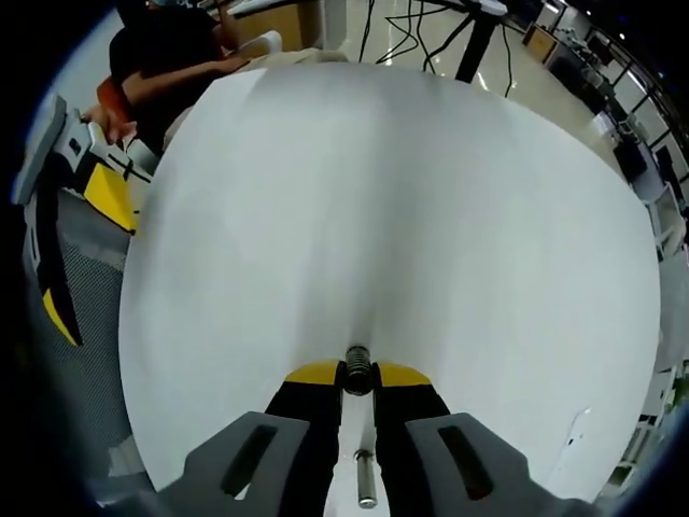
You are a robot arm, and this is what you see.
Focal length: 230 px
<question>For the surface at 263,102 and the surface at 354,292, whose distance to the camera is larger?</question>
<answer>the surface at 263,102</answer>
<question>What's the z-distance of the surface at 405,243 from the camera? Use centimetres.</question>
<answer>17 cm</answer>
<question>From where this photo was taken, how far away is the surface at 284,329? Use centimetres.</question>
<answer>15 cm</answer>
<question>Distance of the surface at 268,319 from the lens? Use centimetres.</question>
<answer>15 cm</answer>
<question>Measure how far the surface at 284,329 and the surface at 321,336 are from each other. Use centimetres.</question>
<answer>3 cm</answer>
<question>Can you tell how far the surface at 321,336 is from the camera? Use centimetres.</question>
<answer>15 cm</answer>
